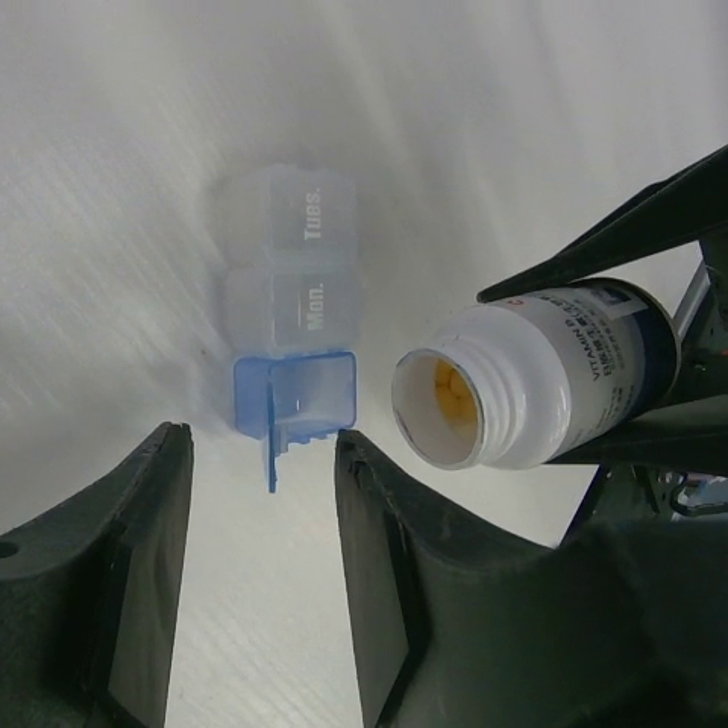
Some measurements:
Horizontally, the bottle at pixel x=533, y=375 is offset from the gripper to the right.
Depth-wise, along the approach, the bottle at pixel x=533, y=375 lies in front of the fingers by 1.7 centimetres.
